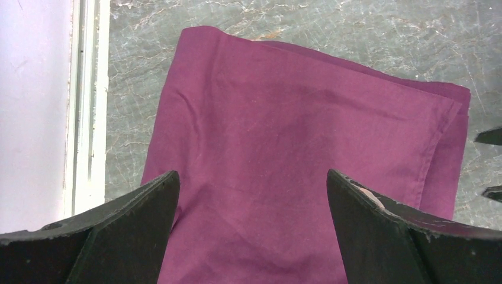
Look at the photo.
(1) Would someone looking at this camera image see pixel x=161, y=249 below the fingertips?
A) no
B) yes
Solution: B) yes
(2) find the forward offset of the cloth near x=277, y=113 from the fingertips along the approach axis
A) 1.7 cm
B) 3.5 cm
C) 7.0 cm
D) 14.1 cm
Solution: D) 14.1 cm
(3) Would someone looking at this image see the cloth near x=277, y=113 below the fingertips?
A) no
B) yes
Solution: A) no
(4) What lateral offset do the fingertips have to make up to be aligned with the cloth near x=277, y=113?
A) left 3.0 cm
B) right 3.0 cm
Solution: B) right 3.0 cm
